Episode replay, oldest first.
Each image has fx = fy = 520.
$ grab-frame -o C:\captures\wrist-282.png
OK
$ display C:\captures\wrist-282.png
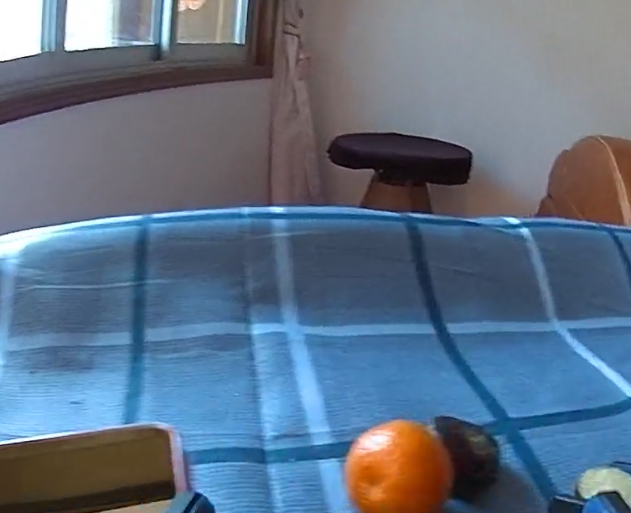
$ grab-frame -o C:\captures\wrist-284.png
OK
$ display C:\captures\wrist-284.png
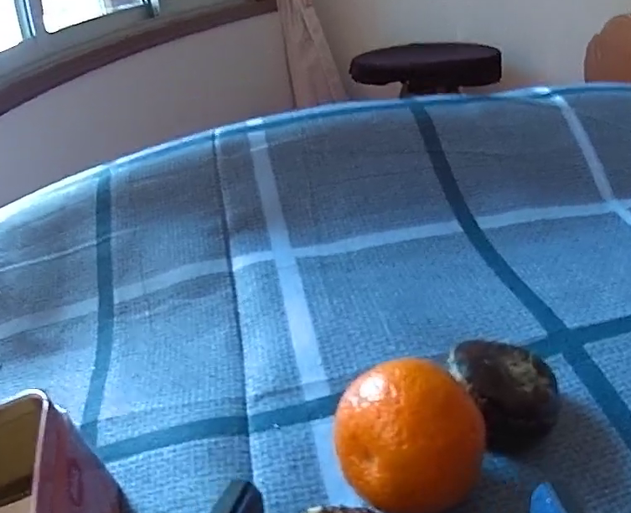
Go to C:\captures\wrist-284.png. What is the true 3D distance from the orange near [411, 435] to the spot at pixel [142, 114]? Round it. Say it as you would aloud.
One hundred fifty-five centimetres.

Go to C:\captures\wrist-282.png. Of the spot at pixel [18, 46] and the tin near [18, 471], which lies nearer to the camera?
The tin near [18, 471].

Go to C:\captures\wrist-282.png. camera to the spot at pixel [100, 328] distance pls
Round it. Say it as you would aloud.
Thirty-two centimetres.

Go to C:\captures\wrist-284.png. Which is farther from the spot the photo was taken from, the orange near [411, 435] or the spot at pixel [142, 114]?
The spot at pixel [142, 114].

